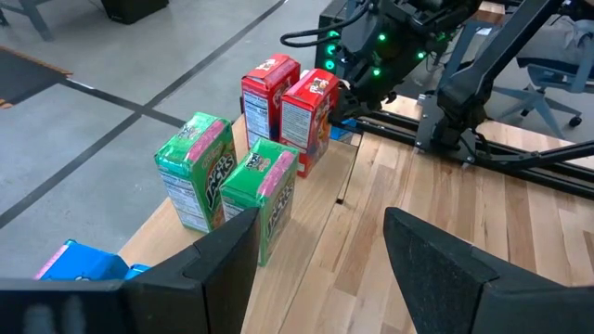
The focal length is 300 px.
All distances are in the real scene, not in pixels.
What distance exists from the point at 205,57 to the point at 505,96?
2409 mm

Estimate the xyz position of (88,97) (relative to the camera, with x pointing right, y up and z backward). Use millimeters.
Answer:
(-1490, 509, -2109)

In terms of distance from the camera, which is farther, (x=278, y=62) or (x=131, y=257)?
(x=278, y=62)

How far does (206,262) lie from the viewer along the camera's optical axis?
0.066 metres

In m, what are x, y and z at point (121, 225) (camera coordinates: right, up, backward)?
(-0.863, -0.273, -1.450)

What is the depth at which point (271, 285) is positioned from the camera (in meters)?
0.315

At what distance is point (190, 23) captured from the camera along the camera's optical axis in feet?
9.815

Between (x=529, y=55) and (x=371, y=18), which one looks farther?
(x=529, y=55)

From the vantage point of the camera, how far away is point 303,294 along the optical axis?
0.455 metres

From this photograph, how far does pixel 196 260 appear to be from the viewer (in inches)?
2.60

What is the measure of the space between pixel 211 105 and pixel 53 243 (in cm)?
120.8

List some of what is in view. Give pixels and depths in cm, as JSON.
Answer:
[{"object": "green boxes", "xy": [264, 196], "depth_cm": 24.3}]

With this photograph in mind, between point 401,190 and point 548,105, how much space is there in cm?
216.7

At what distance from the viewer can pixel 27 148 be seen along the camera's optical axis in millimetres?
1756

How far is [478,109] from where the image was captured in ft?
1.865

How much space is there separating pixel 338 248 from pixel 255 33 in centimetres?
285.5

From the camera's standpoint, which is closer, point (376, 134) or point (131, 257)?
point (131, 257)

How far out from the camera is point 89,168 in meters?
1.685
